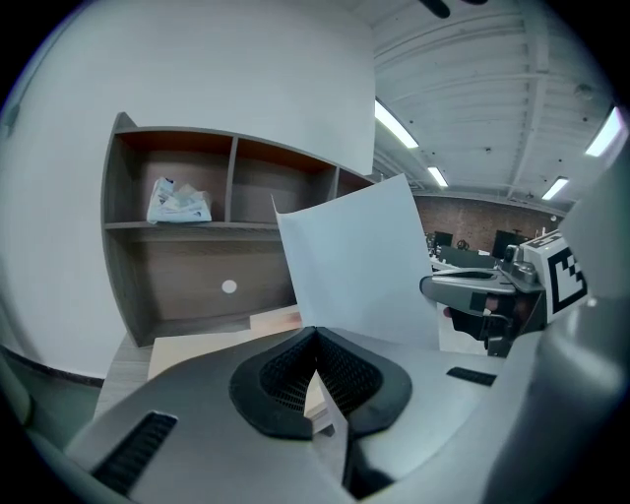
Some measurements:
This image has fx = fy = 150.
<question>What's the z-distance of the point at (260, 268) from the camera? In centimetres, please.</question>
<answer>The point at (260, 268) sits about 52.2 cm away.</answer>
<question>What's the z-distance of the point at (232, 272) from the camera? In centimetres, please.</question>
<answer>The point at (232, 272) sits about 47.1 cm away.</answer>
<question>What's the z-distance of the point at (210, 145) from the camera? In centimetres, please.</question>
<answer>The point at (210, 145) sits about 29.1 cm away.</answer>
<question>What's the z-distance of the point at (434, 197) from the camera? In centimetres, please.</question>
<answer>The point at (434, 197) sits about 371.4 cm away.</answer>
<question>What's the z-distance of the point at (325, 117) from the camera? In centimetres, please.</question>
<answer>The point at (325, 117) sits about 49.4 cm away.</answer>
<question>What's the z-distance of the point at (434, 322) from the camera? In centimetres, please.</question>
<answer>The point at (434, 322) sits about 14.9 cm away.</answer>
